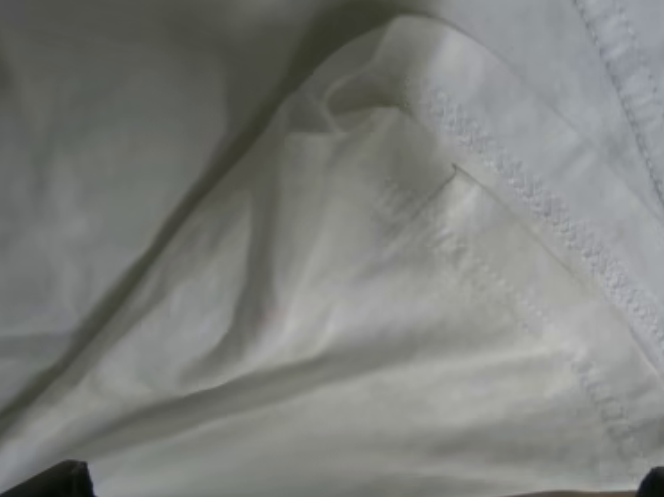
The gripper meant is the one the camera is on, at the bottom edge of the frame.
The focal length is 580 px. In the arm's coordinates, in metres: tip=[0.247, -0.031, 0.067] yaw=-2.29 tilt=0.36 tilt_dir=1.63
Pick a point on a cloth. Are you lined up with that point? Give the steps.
Cloth: at (448, 311)
Where the gripper would land: (440, 240)
Error right in the image ≈ 0.004 m
Error up in the image ≈ -0.024 m
Image right, in the arm's axes = (cos(yaw), sin(yaw)) = (cos(-2.29), sin(-2.29)) = (-0.659, -0.752)
Image up, in the arm's axes = (-sin(yaw), cos(yaw)) = (0.752, -0.659)
Move = error right * image right + error up * image up = 0.004 * (-0.659, -0.752) + (-0.024) * (0.752, -0.659) = (-0.021, 0.013) m
Goal = tip + move = (0.247, -0.031) + (-0.021, 0.013) = (0.226, -0.018) m
Length of the move = sqrt((-0.021)^2 + 0.013^2) = 0.025 m
Lined up (within 0.02 m)? 0.025 >= 0.02, so no
